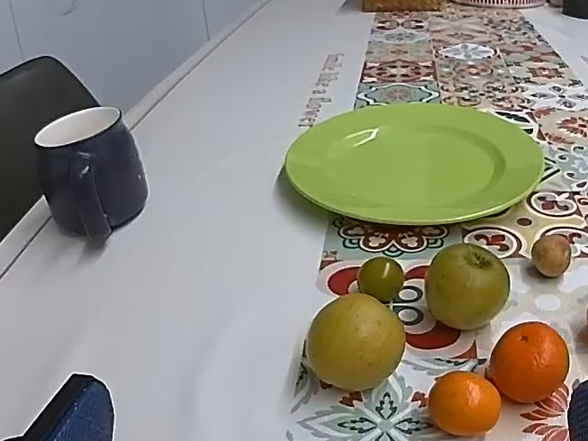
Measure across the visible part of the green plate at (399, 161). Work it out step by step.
True span ≈ 21.7 cm
Opposite edges: (285, 163), (542, 163)
Span in the image = 542 − 285 = 257 px
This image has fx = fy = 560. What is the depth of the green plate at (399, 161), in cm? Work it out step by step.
Depth = focal length × true span / span in the image = 560 × 21.7 / 257 = 47.3 cm
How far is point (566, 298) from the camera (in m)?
0.330
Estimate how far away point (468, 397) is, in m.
0.245
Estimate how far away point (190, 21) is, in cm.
195.7
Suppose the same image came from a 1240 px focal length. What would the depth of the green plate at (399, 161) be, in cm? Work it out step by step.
Depth = focal length × true span / span in the image = 1240 × 21.7 / 257 = 104.7 cm
